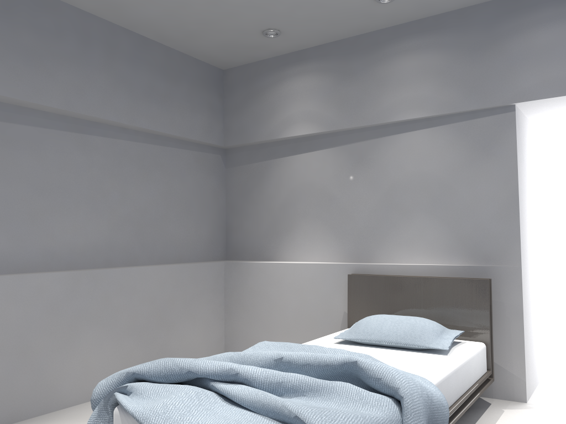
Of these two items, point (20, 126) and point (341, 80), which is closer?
point (20, 126)

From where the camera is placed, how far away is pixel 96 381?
3.42m

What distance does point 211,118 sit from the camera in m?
4.59

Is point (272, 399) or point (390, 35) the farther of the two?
point (390, 35)

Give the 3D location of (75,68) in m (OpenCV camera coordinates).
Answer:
(-1.45, -1.00, 3.42)

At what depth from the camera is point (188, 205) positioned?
4427 millimetres

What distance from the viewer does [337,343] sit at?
10.4 feet

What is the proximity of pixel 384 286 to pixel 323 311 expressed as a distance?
0.60 m

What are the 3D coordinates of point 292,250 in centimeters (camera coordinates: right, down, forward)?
(8, 35, 436)

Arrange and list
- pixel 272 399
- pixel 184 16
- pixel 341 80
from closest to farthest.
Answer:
pixel 272 399 → pixel 184 16 → pixel 341 80

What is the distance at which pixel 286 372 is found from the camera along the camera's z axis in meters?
2.01

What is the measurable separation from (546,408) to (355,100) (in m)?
2.57

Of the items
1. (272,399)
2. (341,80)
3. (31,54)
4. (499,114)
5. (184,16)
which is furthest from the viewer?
(341,80)

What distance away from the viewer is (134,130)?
13.0 ft

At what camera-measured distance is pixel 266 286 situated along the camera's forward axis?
4222 millimetres

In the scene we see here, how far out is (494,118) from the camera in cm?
341

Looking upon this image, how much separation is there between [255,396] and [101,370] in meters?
2.02

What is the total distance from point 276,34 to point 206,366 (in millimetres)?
2817

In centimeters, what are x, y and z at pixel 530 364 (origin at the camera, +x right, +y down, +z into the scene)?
(171, 106, 340)

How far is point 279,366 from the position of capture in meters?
2.23

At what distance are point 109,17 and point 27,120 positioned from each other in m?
0.99

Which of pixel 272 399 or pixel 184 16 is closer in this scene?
pixel 272 399

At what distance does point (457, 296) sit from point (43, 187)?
2.90 meters
